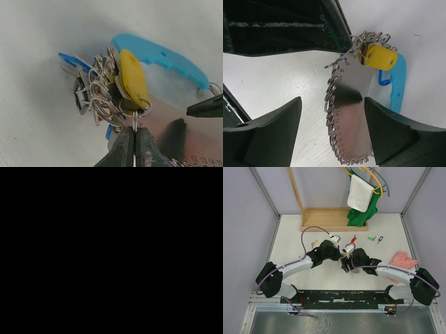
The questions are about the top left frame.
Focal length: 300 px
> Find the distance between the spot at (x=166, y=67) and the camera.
10.6 in
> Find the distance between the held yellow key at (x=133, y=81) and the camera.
6.8 in
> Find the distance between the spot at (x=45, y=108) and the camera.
9.6 in
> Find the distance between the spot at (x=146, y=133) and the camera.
5.2 in
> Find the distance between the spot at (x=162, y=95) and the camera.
10.7 in
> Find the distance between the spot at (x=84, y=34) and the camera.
10.1 in
